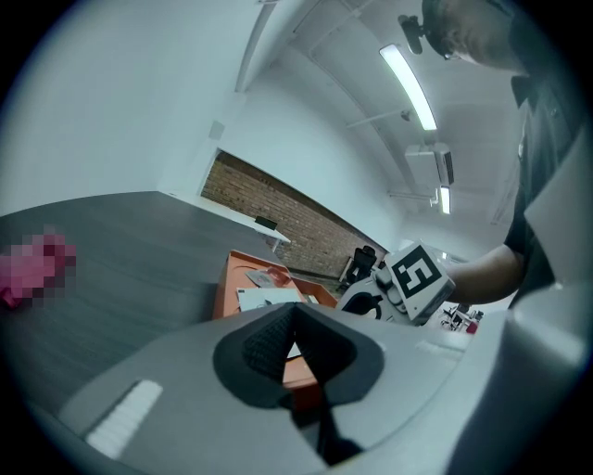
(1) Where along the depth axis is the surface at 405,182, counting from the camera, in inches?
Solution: Around 103.0 inches.
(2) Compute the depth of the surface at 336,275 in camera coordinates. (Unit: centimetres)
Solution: Somewhere near 319.2 centimetres.
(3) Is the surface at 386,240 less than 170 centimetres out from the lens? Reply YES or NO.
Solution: NO.
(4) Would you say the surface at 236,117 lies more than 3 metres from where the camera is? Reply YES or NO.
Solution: NO.
